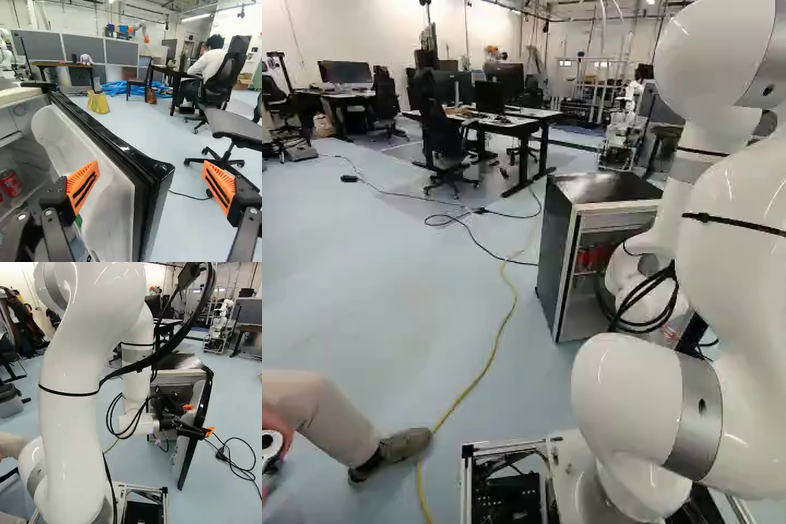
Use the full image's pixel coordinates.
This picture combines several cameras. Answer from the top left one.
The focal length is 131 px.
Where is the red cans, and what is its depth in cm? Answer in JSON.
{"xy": [10, 183], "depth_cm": 46.3}
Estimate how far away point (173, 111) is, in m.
2.443
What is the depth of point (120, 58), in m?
3.360
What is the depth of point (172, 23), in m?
6.784
